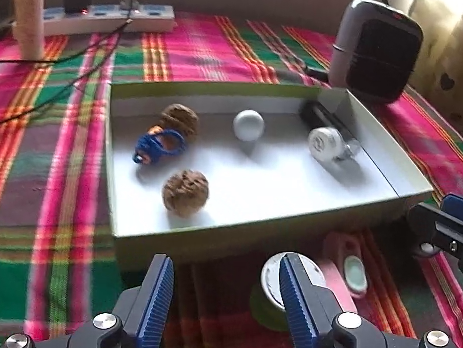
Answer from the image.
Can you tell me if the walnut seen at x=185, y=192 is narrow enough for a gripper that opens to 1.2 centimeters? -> no
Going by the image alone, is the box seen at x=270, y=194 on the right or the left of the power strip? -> right
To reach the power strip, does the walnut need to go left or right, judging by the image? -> left
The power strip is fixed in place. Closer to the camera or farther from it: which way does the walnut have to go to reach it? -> farther
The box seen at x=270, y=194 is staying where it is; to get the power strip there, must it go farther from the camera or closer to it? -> closer
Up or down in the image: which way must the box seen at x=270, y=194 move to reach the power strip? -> up
